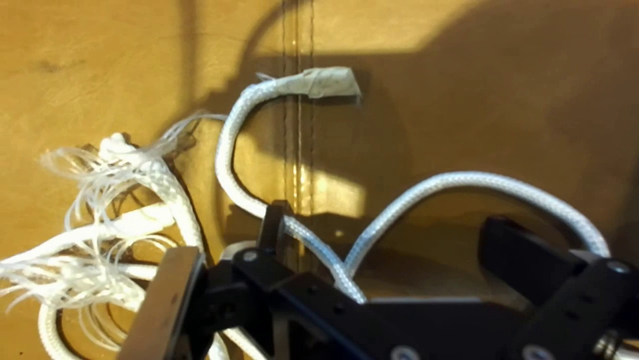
Q: How far is the spot at pixel x=76, y=106 from where the picture was taken?
A: 6.4 inches
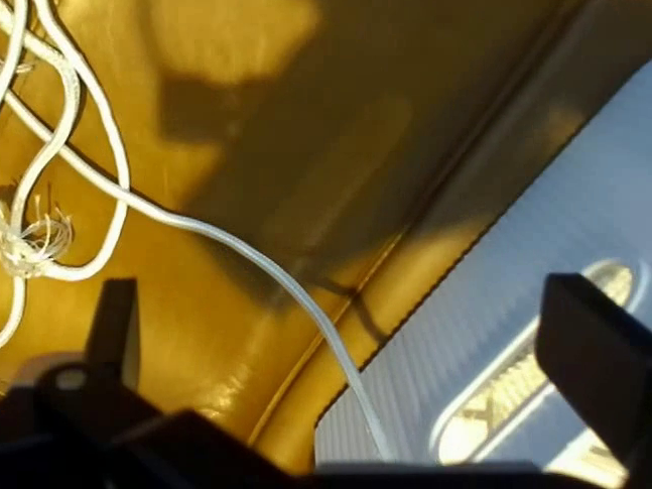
Q: How far is the spot at pixel x=474, y=302 from where the picture was taken?
A: 13.8 inches
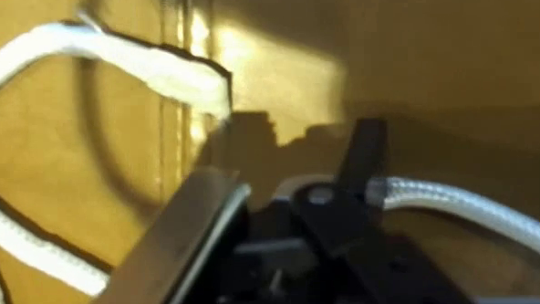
Q: How far is the spot at pixel x=170, y=20 from where the picture was taken?
A: 6.4 inches
